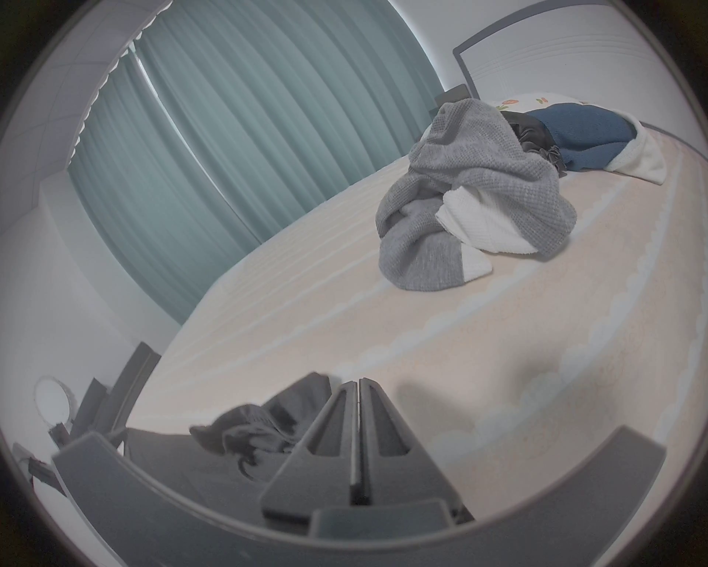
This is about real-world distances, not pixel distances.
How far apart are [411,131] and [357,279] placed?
1.39 metres

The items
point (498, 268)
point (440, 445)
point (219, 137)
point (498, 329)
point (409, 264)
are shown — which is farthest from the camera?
point (219, 137)

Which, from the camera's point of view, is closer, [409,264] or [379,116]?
[409,264]

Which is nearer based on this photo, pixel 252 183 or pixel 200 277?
pixel 252 183

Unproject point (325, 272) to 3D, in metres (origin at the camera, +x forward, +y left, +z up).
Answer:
(0.296, 0.044, 0.018)

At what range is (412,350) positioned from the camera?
0.13 meters

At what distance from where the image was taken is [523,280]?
0.12 metres

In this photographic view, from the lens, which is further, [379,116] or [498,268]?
[379,116]

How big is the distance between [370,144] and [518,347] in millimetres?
1361

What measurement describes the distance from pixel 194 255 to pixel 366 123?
170.1cm

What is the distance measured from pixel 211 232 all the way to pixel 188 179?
0.45 meters

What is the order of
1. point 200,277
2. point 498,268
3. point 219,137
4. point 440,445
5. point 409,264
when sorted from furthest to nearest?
1. point 200,277
2. point 219,137
3. point 409,264
4. point 498,268
5. point 440,445

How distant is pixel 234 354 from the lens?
0.26m

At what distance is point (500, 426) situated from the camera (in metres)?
0.07

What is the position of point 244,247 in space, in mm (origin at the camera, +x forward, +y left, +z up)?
(1382, 865, 290)

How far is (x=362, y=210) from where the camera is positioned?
452 mm

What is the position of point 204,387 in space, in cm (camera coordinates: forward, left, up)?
(23.7, 24.0, -16.6)

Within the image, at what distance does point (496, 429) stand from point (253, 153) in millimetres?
1522

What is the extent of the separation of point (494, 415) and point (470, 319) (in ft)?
0.21

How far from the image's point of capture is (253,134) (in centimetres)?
95.0

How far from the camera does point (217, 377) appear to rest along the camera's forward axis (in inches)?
9.34

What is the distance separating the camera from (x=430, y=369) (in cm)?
11.2

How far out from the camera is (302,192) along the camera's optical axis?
1211 millimetres
